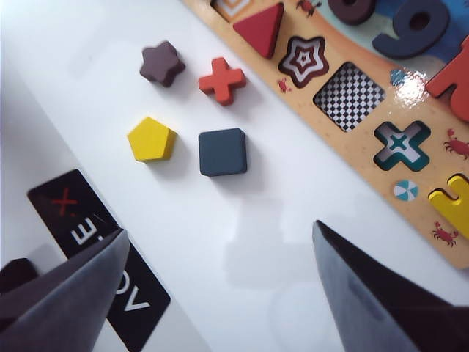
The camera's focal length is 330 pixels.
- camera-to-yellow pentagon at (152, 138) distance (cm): 27
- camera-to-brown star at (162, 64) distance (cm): 27
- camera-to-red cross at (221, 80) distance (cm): 26
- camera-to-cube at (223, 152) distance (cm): 25
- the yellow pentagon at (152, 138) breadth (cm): 4
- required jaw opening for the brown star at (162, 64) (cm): 3
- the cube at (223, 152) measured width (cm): 4
